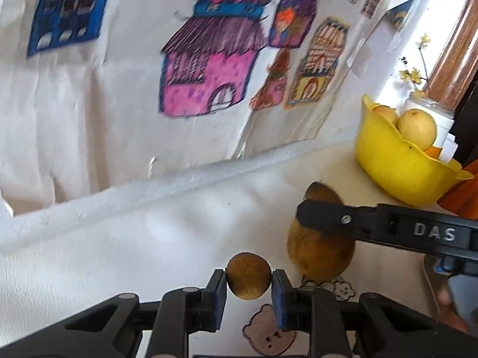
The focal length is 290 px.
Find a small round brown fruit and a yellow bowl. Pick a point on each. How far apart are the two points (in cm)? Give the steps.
Small round brown fruit: pixel (249, 273), depth ≈ 13.5 cm
Yellow bowl: pixel (412, 176), depth ≈ 35.3 cm
Offset in the image plane ≈ 23.7 cm
Depth offset = 35.3 − 13.5 = 21.8 cm
Distance = √(offset in the image plane² + depth offset²) = √(23.7² + 21.8²) = 32.2 cm
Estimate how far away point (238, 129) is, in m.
0.229
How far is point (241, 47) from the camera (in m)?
0.175
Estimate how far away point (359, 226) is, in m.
0.146
